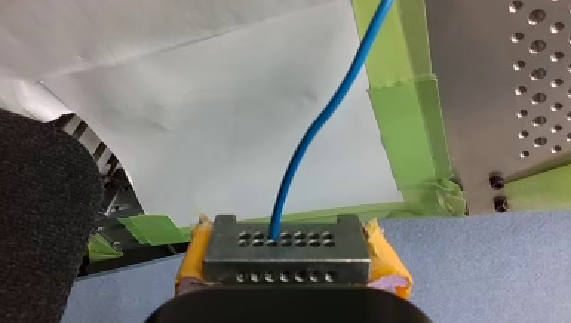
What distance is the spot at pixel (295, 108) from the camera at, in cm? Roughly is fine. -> 33
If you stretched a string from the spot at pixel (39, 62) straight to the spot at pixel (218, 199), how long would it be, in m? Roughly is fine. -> 0.19
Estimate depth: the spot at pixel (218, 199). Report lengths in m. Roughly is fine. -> 0.43
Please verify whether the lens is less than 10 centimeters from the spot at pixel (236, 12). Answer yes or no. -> no
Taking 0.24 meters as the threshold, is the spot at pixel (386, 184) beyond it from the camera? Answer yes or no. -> yes
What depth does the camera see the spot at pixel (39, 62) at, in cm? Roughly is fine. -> 36
